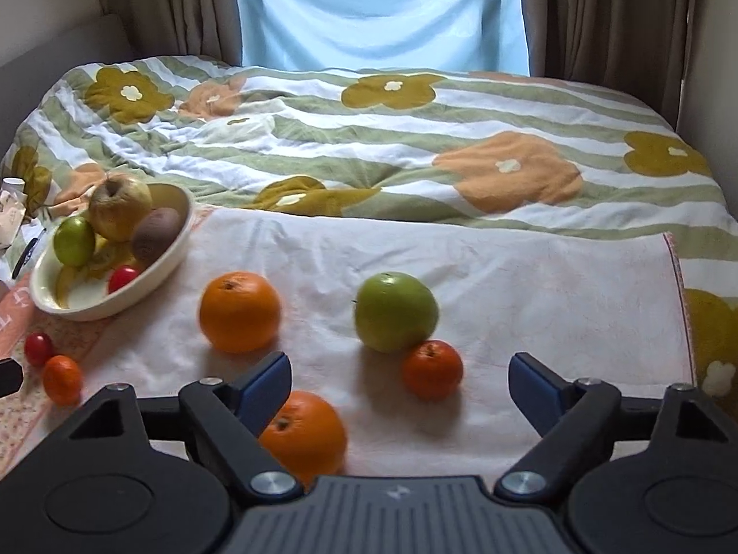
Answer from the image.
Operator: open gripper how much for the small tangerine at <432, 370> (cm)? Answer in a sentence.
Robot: In reality, the small tangerine at <432, 370> is 3.8 centimeters wide.
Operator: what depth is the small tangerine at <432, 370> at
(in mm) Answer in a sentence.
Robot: The small tangerine at <432, 370> has a depth from the camera of 243 millimeters.
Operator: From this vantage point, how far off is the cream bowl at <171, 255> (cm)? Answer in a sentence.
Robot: The cream bowl at <171, 255> appears at a camera distance of 32.9 centimeters.
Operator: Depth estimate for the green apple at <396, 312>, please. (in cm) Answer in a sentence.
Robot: The range from the camera to the green apple at <396, 312> is 25.7 centimeters.
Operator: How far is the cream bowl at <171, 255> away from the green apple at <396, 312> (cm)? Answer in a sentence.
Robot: The straight-line distance between the cream bowl at <171, 255> and the green apple at <396, 312> is 20.7 centimeters.
